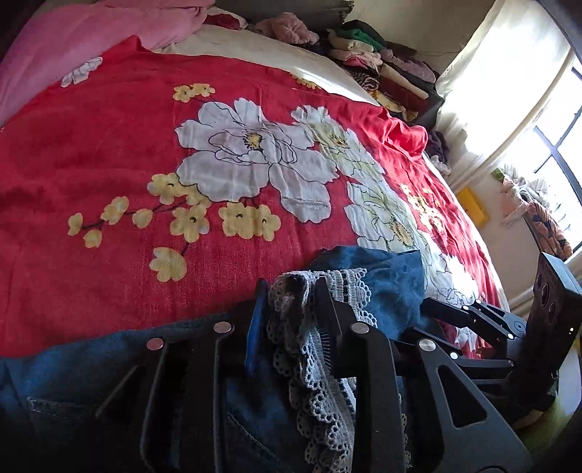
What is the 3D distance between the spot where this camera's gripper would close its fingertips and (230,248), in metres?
0.04

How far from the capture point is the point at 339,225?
18.9 centimetres

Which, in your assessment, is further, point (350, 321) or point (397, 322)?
point (397, 322)

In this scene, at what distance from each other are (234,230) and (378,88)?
1.76 metres

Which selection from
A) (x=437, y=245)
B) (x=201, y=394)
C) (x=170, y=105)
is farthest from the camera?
(x=437, y=245)

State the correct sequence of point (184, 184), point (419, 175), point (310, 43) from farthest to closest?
1. point (310, 43)
2. point (419, 175)
3. point (184, 184)

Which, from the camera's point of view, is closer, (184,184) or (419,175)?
(184,184)

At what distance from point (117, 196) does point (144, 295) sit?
0.07 m

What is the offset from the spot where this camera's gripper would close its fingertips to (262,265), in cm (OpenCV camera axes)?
(-1.7, -1.4, 1.0)

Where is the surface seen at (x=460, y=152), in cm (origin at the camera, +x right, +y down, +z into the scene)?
(133.8, -62.7, 131.0)

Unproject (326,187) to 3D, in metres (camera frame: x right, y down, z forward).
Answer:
(0.035, -0.043, 0.210)

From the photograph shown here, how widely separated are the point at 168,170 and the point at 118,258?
0.251 feet

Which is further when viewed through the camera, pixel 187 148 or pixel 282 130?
pixel 282 130

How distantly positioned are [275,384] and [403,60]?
2047mm

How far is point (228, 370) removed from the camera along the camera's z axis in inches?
2.49

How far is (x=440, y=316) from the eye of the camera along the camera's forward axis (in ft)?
0.56

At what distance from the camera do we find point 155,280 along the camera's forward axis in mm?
108

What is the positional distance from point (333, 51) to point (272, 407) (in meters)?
1.89

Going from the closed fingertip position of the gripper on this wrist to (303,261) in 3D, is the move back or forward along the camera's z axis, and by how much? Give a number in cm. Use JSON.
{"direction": "forward", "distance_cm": 2.5}

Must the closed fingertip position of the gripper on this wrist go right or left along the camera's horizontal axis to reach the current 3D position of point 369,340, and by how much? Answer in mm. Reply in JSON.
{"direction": "right", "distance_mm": 28}

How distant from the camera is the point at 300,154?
0.738 ft

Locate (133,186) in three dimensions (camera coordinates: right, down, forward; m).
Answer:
(-0.111, -0.032, 0.128)

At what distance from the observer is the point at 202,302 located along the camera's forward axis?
11.3cm

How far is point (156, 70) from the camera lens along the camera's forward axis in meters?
0.23

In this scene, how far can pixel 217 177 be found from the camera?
16.2cm

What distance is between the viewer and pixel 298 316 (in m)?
0.10

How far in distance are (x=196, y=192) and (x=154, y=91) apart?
0.432 feet
